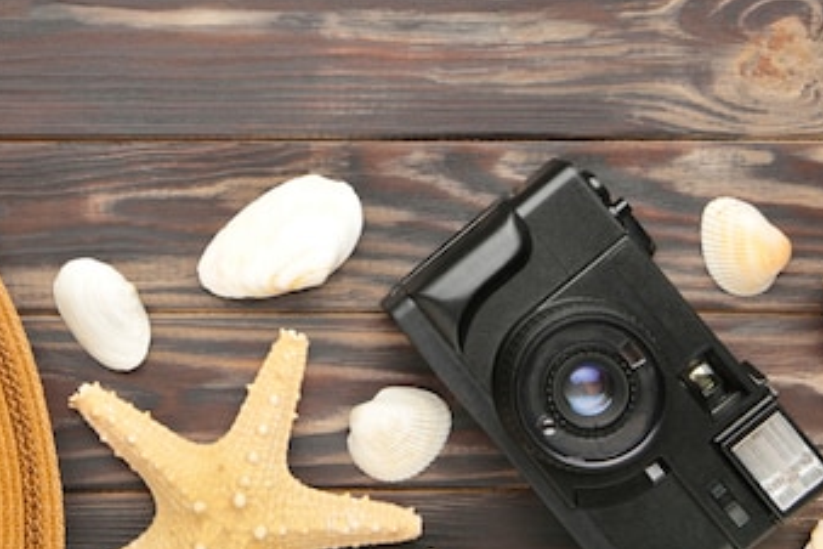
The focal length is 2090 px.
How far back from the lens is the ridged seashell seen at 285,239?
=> Around 75 centimeters
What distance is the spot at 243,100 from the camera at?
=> Around 77 centimeters
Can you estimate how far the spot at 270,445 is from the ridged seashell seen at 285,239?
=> Around 7 centimeters
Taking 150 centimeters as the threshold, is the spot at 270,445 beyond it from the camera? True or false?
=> False
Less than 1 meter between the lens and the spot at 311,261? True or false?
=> True
